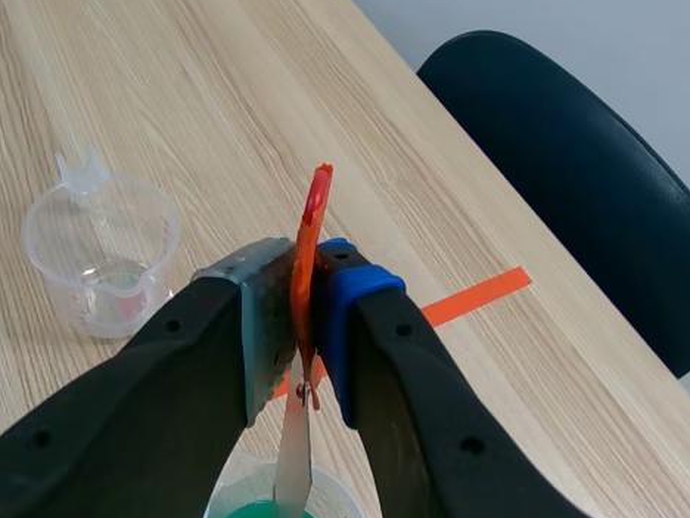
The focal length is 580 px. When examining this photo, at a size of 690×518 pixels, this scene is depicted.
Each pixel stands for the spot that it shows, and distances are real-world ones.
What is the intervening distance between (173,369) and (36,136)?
19.78 inches

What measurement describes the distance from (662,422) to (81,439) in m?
0.515

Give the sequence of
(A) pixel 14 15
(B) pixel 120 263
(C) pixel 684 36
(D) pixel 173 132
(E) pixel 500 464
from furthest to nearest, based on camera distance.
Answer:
(C) pixel 684 36, (A) pixel 14 15, (D) pixel 173 132, (B) pixel 120 263, (E) pixel 500 464

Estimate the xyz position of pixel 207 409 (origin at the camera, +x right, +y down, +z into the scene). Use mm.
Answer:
(-22, 24, 93)

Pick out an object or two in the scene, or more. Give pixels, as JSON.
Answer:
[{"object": "small orange-red clip", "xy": [317, 213]}]

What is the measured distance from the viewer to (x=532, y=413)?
1.481ft

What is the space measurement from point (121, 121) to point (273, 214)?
0.557ft

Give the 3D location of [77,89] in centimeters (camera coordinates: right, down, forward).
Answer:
(-25.3, -16.0, 54.5)

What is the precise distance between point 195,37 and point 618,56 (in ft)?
2.287

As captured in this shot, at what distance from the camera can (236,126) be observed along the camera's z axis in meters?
0.562

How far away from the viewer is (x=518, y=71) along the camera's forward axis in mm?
622

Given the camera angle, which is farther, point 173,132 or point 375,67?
point 375,67

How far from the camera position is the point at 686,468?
1.484 ft

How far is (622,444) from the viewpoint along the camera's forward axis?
453mm

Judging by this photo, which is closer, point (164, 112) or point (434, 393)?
point (434, 393)

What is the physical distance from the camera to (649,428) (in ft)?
1.528

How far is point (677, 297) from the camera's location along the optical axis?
1.702 feet

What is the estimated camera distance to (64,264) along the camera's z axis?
0.398 metres
